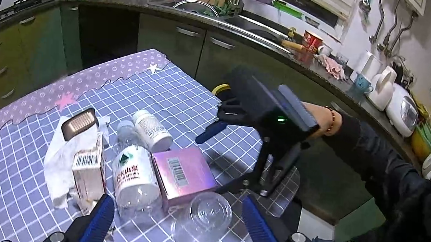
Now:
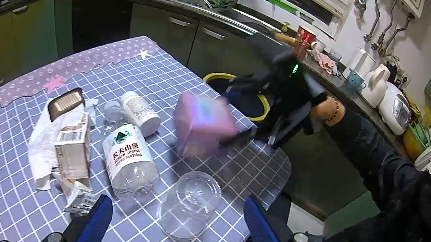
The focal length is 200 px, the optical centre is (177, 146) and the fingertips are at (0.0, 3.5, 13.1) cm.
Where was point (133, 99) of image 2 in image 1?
[145, 119]
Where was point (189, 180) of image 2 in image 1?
[201, 200]
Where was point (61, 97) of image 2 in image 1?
[74, 118]
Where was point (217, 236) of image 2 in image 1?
out of view
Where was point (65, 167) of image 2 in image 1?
[83, 189]
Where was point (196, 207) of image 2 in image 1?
[207, 223]
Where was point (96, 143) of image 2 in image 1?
[110, 162]
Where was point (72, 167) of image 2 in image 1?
[89, 188]
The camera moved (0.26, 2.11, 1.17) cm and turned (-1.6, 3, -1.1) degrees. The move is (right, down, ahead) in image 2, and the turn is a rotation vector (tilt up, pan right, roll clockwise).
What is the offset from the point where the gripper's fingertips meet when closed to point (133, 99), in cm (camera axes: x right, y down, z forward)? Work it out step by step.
In image 1: (145, 119)
Lens distortion: too large to triangulate
Depth by eye: about 33.8 cm
Right of the camera: about -7.7 cm
Down from the camera: about -8.1 cm
Offset = (right, down, depth) - fingertips = (-7.7, -8.1, 33.8) - (0.0, 3.5, 13.1) = (-7.7, -11.6, 20.7) cm
Between the fingers? no
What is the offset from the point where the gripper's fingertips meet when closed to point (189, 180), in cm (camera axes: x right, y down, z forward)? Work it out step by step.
In image 1: (201, 200)
Lens distortion: too large to triangulate
Depth by eye: about 23.3 cm
Right of the camera = (x - centre x) * depth / focal length = (189 - 177) * 23.3 / 200 = 1.4 cm
Down from the camera = (y - centre y) * depth / focal length = (180 - 146) * 23.3 / 200 = 4.0 cm
Offset = (right, down, depth) - fingertips = (1.4, 4.0, 23.3) - (0.0, 3.5, 13.1) = (1.4, 0.5, 10.2) cm
Between the fingers? no
